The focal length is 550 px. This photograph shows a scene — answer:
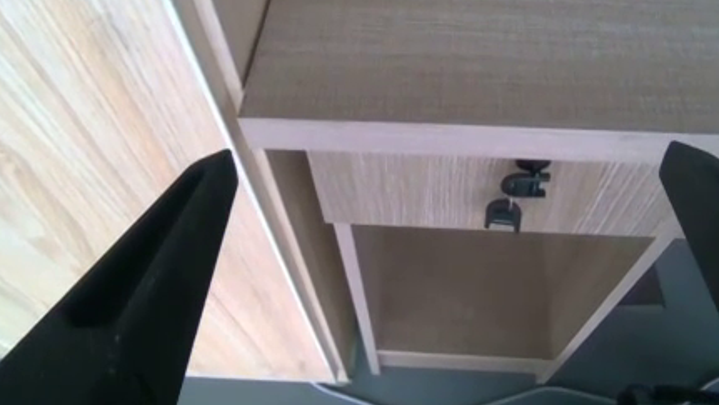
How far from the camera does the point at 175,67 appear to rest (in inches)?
10.41

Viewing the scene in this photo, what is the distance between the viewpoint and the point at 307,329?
0.58 m

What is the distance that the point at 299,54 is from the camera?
309 millimetres

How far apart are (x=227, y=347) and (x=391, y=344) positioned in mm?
221

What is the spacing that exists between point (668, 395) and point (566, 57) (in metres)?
0.68

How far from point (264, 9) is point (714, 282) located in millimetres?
287

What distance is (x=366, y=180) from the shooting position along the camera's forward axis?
35.0cm

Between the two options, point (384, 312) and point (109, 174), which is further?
point (384, 312)

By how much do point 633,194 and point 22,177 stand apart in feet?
1.26

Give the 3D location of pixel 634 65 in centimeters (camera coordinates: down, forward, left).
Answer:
(-7.5, 29.3, -15.2)

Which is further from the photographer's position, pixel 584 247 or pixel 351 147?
pixel 584 247

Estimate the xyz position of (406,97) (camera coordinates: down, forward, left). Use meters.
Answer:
(-0.056, 0.291, -0.025)

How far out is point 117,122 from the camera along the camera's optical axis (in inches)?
11.96

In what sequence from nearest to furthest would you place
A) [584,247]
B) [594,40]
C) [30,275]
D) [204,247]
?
1. [204,247]
2. [594,40]
3. [30,275]
4. [584,247]

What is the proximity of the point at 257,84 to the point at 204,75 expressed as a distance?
0.04 meters

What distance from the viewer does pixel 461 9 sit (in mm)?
320

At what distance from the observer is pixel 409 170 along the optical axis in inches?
13.25

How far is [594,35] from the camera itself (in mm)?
304

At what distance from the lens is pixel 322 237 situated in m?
0.51

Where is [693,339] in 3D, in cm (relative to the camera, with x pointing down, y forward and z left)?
(21.0, 81.3, -51.0)

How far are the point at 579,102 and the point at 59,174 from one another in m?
0.31

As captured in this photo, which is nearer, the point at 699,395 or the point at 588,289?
the point at 588,289

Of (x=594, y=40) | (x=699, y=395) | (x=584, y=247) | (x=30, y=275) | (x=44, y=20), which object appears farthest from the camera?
(x=699, y=395)
